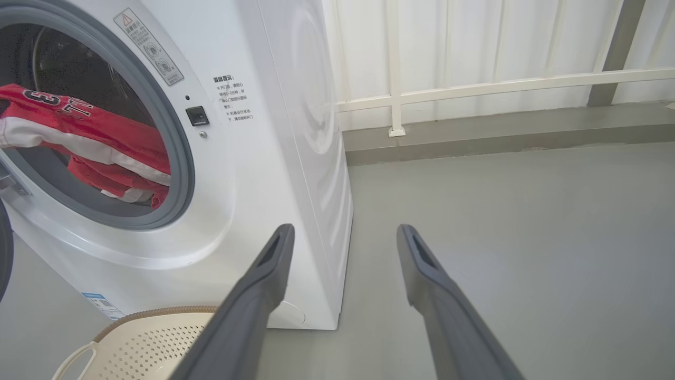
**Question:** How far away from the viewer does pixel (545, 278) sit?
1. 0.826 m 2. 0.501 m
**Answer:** 2

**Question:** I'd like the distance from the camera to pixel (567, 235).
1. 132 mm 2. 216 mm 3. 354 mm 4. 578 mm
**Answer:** 4

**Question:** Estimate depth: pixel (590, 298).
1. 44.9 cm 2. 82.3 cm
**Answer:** 1

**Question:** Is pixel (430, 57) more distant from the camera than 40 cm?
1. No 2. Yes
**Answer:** 2

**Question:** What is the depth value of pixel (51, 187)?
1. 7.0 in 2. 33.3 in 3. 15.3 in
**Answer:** 3

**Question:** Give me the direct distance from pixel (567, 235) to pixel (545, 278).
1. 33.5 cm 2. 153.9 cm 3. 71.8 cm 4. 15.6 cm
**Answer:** 4

